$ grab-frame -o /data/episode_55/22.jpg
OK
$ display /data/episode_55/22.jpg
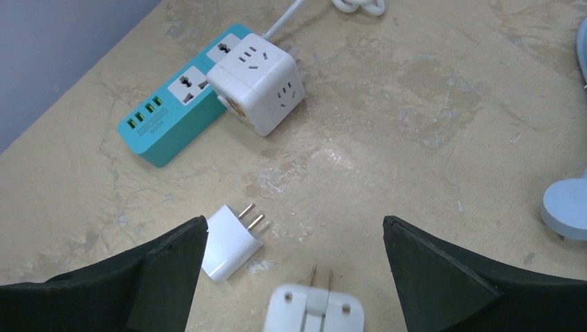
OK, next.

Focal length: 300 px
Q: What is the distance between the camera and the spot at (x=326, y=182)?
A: 0.251 m
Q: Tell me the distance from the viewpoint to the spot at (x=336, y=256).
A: 0.228 m
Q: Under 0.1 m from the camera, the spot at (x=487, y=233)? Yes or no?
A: No
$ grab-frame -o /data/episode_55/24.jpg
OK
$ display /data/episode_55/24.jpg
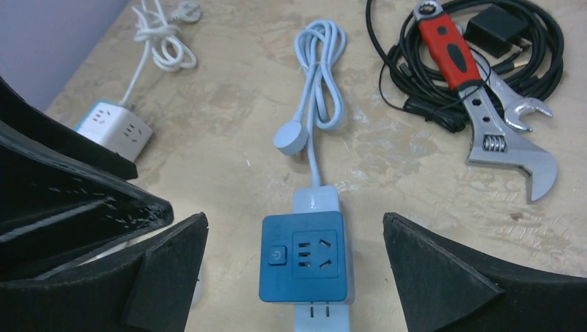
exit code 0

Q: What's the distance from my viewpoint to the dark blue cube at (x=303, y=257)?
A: 0.201 m
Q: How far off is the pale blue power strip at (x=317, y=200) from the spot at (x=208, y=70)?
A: 0.289 m
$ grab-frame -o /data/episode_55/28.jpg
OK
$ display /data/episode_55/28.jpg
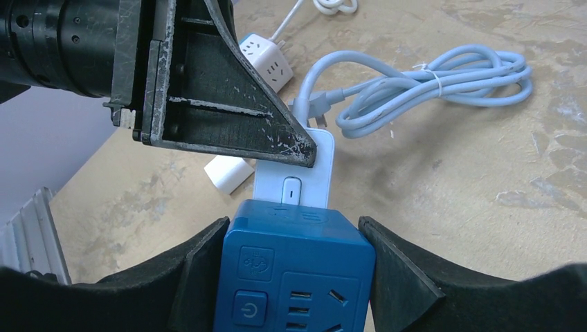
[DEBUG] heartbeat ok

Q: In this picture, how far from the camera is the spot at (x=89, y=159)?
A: 0.514 m
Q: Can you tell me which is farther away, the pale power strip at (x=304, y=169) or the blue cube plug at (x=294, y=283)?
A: The pale power strip
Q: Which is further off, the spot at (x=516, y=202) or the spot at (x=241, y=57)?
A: The spot at (x=516, y=202)
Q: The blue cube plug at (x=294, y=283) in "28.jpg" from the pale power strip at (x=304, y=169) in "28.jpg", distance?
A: 0.071 m
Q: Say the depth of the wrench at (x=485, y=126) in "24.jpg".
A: 0.284 m
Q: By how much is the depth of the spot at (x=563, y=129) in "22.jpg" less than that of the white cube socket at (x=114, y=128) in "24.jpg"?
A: 0.134 m
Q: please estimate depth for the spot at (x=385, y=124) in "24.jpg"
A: 0.329 m
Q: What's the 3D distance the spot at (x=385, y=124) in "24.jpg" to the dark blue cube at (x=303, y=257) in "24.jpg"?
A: 0.191 m
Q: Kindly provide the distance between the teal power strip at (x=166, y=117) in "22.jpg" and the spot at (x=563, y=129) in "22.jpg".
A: 0.328 m
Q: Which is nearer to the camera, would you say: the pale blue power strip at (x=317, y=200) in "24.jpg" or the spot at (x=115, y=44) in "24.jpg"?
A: The pale blue power strip at (x=317, y=200) in "24.jpg"
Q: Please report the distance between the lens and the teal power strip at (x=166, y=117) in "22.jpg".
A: 0.271 m
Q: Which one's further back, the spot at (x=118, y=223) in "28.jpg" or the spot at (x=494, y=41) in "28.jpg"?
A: The spot at (x=118, y=223) in "28.jpg"
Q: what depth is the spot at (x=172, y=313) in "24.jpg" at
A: 0.107 m
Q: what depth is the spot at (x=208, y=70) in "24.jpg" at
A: 0.448 m
